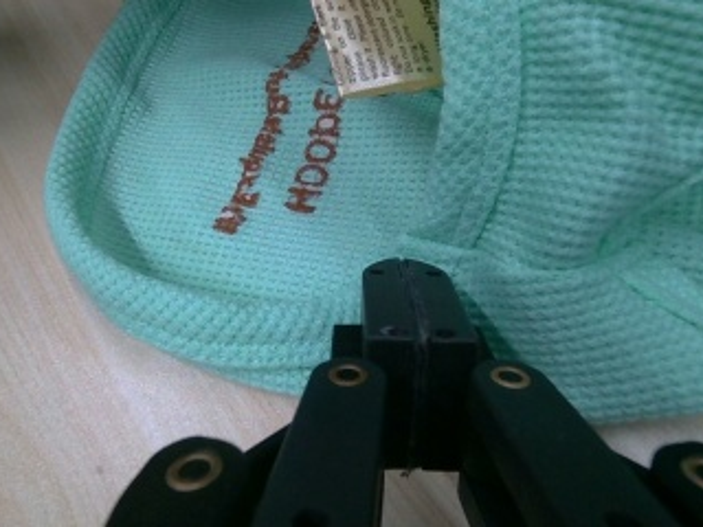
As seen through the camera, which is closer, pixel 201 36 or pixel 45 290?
pixel 45 290

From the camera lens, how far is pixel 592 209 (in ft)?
0.266

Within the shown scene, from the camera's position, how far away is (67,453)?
0.112m

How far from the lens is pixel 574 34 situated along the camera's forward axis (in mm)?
78

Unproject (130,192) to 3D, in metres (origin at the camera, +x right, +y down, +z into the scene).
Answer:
(-0.066, -0.021, 0.143)

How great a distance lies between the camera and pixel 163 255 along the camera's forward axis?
0.430ft

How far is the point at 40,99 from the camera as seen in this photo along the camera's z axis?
165 mm

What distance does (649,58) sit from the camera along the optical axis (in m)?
0.071

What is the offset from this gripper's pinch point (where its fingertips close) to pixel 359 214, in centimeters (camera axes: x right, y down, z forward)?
(-0.7, -1.8, 0.3)

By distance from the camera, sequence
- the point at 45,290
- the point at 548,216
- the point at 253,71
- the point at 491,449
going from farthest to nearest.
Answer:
the point at 253,71, the point at 45,290, the point at 548,216, the point at 491,449

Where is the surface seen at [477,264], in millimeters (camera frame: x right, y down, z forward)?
(26, 0, 97)

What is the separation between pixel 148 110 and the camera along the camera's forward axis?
0.517 ft

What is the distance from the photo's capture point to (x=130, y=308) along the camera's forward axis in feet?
0.396

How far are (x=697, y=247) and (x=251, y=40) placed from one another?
14.4cm

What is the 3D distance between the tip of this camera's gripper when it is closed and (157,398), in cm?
6.2

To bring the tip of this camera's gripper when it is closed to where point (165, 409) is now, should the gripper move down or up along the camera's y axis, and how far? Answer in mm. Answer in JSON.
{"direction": "down", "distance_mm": 28}

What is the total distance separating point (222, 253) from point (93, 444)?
0.181 feet

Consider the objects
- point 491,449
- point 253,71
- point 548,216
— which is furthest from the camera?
point 253,71

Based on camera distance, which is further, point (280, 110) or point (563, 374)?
point (280, 110)

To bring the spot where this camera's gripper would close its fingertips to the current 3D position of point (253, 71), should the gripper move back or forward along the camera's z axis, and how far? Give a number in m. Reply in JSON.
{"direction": "forward", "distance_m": 0.043}

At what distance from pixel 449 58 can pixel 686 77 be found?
35mm

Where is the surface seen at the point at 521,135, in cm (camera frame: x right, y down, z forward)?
(3.0, -2.3, 8.4)

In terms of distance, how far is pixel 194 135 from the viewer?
0.149 metres

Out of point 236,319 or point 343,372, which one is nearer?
point 343,372

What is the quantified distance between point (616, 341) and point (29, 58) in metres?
0.210

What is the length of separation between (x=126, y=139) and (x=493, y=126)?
121mm

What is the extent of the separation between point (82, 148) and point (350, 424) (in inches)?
5.20
